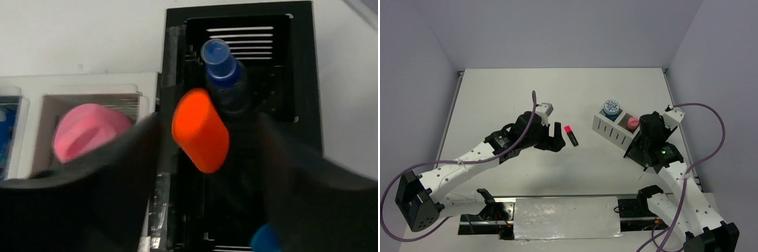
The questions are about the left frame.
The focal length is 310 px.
How far away from the viewer does the blue-capped bottle at (220, 61) sit? Tell me briefly. Around 18 cm.
What's the approach-axis offset to the pink tube at (90, 131) from the fingertips? Tell me briefly. About 1 cm along the axis.
With 8 cm more along my pointing direction, would I still be short of the black box at (237, 7)? Yes.
For alignment with the pink tube at (90, 131), is a left correction of the hand required? Yes.
